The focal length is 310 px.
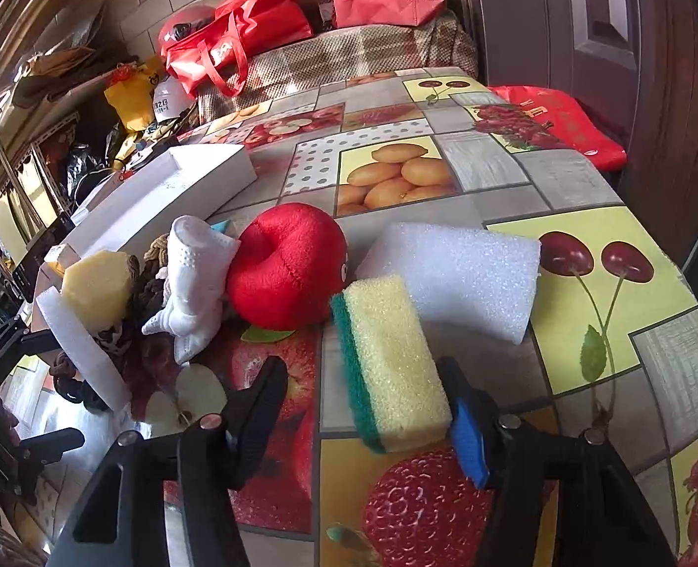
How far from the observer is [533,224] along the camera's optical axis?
172 millimetres

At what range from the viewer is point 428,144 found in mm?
273

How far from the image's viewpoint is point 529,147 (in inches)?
8.89

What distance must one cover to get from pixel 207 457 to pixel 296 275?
0.087m

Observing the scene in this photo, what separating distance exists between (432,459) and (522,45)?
32.39 inches

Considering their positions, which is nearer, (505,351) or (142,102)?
(505,351)

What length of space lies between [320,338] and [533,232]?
14.6 centimetres

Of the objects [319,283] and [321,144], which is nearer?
[319,283]

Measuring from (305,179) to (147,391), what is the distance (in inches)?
9.05

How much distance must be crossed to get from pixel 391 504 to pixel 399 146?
29.3 centimetres

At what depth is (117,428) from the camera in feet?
0.454

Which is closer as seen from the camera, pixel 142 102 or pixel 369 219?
pixel 369 219

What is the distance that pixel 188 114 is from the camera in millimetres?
772

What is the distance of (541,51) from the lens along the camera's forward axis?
1.524ft

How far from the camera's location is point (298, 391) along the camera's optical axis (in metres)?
0.139

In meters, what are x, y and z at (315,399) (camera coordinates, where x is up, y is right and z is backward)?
(-0.054, -0.016, -0.135)

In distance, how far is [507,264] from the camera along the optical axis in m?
0.132

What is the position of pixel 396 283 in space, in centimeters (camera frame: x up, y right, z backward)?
(0.0, 1.8, -11.5)

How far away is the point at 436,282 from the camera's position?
0.463 feet

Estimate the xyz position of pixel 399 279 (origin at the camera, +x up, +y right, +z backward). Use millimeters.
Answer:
(2, 19, -116)

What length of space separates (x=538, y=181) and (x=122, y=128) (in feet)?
4.050

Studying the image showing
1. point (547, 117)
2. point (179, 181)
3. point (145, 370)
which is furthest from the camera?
point (547, 117)

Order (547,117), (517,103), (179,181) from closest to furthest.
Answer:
(179,181) < (547,117) < (517,103)
